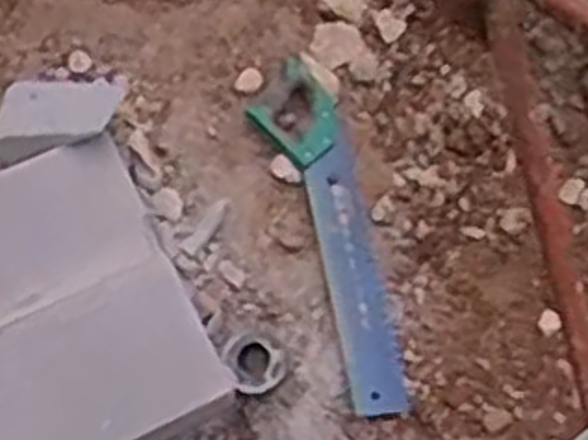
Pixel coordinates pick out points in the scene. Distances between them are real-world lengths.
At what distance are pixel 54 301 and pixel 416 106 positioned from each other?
57.4cm

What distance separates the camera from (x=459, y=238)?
4.889ft

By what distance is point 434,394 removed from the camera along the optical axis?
4.619 feet

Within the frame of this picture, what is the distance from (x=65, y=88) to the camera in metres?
1.568

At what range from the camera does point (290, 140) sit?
154.6 cm

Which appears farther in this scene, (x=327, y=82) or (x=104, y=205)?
(x=327, y=82)

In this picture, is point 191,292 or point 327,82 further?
point 327,82

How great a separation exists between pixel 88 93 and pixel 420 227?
49.6cm

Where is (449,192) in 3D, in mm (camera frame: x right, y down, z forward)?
(208, -37, 1517)

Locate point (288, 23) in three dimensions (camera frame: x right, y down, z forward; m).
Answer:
(-0.009, -0.282, 1.626)

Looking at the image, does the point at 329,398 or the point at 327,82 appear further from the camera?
the point at 327,82

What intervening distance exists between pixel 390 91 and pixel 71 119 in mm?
449

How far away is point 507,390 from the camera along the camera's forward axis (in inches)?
55.32

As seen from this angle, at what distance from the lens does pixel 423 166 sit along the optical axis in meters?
1.535

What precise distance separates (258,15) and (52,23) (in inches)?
11.74

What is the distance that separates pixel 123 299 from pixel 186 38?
16.90 inches

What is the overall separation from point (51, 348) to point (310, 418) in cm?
33.8

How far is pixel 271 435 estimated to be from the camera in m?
1.421

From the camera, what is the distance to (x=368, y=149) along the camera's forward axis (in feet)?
5.127

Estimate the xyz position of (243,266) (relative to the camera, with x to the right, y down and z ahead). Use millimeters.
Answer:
(-66, 61, 1478)

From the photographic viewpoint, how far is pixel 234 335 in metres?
1.422
